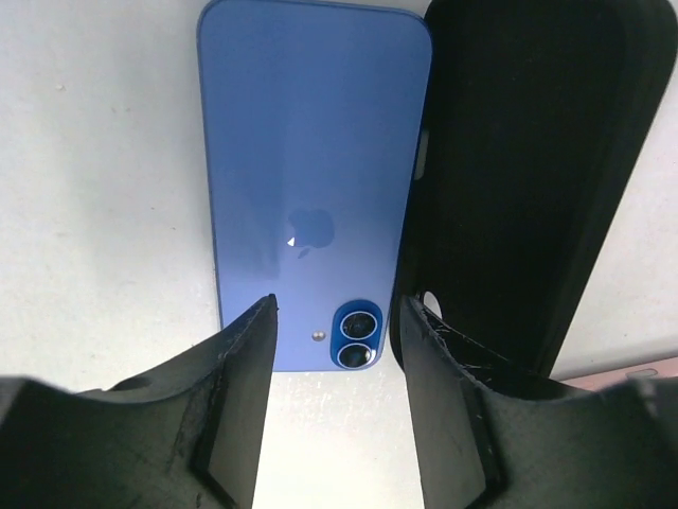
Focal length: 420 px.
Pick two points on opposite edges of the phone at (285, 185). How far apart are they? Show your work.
Actual size: about 6.9 cm
Endpoints: (209, 185), (409, 185)
Size in the image = 409 - 209 = 200 px
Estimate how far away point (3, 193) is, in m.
0.133
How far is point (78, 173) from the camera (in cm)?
13.4
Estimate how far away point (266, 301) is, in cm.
13.9
